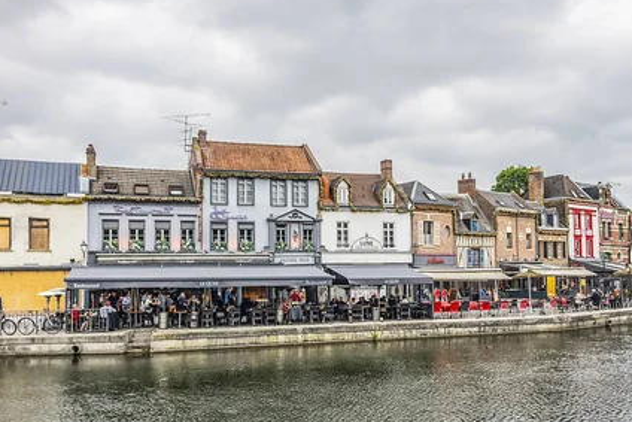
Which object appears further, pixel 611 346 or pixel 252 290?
pixel 252 290

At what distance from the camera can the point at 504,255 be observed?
43.6 meters

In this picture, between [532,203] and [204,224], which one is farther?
[532,203]

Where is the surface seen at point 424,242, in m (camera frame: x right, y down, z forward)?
(7.19, 2.09, 39.25)

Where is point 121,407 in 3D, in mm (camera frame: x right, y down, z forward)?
(-5457, 5539, 16847)

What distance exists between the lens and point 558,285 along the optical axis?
46.3 metres

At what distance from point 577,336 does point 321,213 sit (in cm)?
1614

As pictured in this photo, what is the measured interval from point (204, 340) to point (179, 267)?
622 centimetres

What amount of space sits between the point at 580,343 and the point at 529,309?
257 inches

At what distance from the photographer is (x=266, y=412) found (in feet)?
52.7

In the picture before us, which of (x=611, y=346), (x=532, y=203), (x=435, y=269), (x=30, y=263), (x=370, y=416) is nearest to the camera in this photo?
(x=370, y=416)

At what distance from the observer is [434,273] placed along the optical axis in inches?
1378

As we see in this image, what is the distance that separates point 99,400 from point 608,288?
44325 mm

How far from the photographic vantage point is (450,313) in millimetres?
31851

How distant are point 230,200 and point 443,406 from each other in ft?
70.7

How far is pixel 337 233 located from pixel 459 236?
9598 millimetres

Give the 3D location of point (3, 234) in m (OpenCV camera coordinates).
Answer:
(-16.33, 1.29, 32.24)

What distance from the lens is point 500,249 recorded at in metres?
43.3

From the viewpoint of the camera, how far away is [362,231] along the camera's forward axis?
37.5 meters

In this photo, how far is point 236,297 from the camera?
34016 millimetres

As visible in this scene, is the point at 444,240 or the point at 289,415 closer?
the point at 289,415

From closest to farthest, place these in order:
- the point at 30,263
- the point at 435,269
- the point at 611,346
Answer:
the point at 611,346 < the point at 30,263 < the point at 435,269

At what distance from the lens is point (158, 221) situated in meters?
34.0
